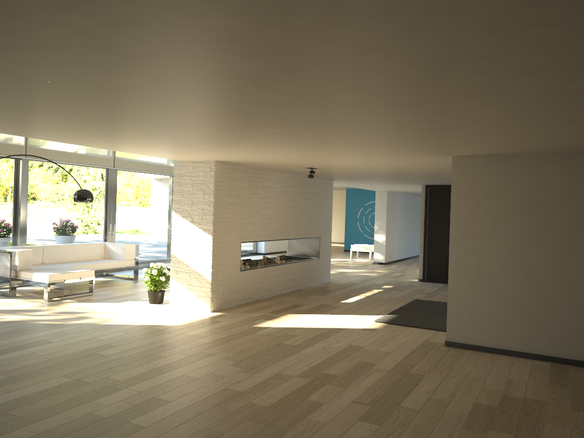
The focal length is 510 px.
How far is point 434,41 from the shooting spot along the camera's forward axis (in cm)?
181

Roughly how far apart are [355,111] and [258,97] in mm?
644

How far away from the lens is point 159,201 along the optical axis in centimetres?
1140

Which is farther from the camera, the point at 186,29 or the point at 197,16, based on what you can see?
the point at 186,29

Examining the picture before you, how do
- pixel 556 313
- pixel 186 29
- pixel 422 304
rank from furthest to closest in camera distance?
pixel 422 304
pixel 556 313
pixel 186 29

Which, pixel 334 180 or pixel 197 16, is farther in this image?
pixel 334 180

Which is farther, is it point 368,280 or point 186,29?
point 368,280

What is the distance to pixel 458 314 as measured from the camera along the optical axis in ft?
16.8

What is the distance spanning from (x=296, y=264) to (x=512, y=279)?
417 cm

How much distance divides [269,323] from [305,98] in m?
3.78

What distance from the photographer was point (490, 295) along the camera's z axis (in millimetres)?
4989

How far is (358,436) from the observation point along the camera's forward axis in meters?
3.02

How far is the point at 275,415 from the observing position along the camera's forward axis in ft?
10.8

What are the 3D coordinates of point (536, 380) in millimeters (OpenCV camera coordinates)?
(2028, 1388, 4187)

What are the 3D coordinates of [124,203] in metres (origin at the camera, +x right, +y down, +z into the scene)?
(-3.48, -0.19, 10.47)

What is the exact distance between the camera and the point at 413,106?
9.47ft

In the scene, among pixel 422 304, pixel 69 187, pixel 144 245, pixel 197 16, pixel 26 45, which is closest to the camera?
pixel 197 16

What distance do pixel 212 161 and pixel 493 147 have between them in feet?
11.4

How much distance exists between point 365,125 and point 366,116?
12.4 inches

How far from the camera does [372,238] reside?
17.1 metres

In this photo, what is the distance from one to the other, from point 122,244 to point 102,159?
2.00m

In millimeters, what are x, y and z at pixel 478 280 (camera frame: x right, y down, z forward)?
(1864, 682, 5046)

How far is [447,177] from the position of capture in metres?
8.09
